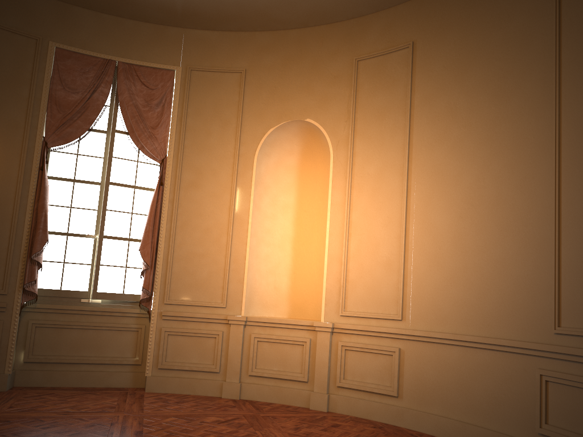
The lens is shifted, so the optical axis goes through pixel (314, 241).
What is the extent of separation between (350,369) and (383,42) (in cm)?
344

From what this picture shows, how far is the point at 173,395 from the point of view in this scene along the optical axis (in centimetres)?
545

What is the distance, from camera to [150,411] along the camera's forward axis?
464 centimetres

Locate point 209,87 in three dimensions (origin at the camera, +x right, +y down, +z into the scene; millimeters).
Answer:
(-1254, -1829, 5998)

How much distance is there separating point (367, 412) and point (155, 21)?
500 cm

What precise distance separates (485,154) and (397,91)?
4.33 feet

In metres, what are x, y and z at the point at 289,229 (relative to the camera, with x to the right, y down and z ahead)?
(-0.30, -0.15, 6.06)

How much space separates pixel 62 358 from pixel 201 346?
1.51 metres

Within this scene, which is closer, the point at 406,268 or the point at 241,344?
the point at 406,268

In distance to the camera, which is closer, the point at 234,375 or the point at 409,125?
the point at 409,125

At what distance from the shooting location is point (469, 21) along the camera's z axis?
4676 mm

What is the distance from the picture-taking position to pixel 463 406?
4219 millimetres

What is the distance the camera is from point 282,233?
238 inches

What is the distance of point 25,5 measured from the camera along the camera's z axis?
548cm

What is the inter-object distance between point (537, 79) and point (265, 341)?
364 centimetres

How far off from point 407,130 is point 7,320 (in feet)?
14.8

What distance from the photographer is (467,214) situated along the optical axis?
4.43 m

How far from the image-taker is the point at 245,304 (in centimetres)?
564

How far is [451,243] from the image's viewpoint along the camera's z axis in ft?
14.9

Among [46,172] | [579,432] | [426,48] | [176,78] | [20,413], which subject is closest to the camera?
[579,432]

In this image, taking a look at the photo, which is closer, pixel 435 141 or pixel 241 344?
pixel 435 141

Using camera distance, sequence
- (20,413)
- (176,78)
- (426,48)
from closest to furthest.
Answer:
(20,413) → (426,48) → (176,78)

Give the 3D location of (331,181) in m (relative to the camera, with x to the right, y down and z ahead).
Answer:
(0.18, -0.66, 5.49)
